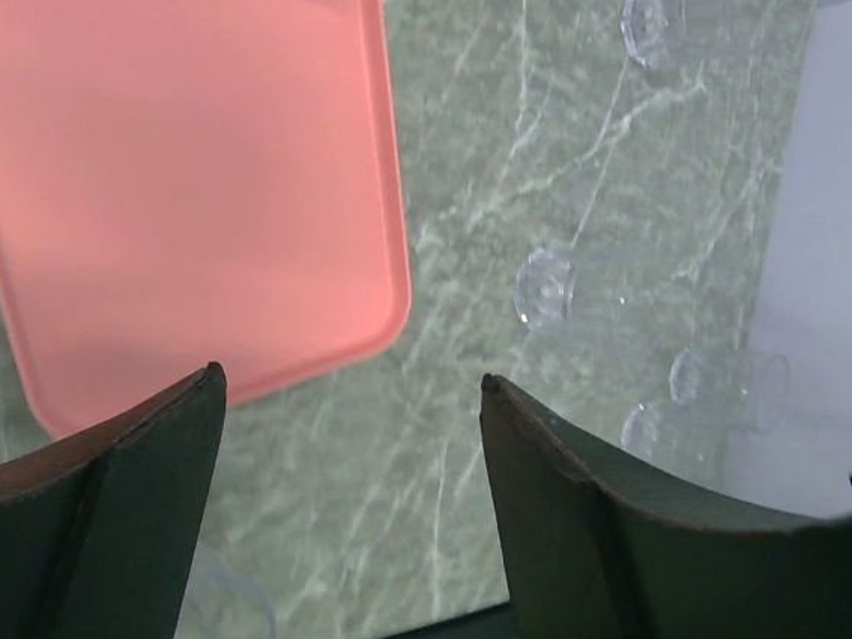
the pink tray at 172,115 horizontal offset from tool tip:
left: 9.5 cm
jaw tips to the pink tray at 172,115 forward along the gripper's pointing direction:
17.3 cm
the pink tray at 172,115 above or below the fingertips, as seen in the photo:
above
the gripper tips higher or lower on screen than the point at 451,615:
higher
